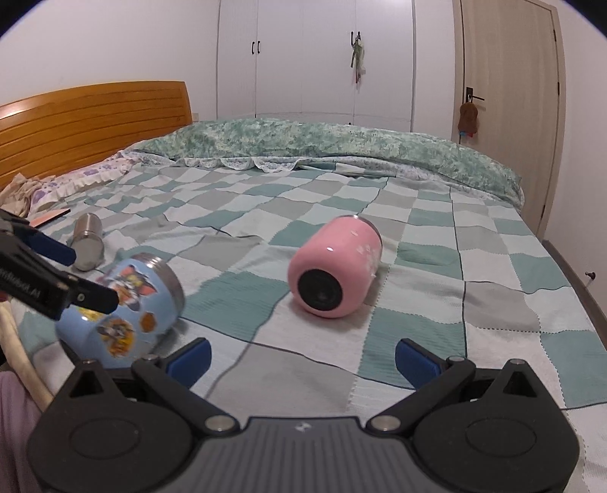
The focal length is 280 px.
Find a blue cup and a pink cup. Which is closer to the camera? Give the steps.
Blue cup: at (150, 291), depth ≈ 20.5 cm
Pink cup: at (332, 271), depth ≈ 24.7 cm
Compare the depths: 20.5 < 24.7
Answer: blue cup
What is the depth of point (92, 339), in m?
0.152
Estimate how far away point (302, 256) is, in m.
0.264
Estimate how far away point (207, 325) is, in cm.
26.1
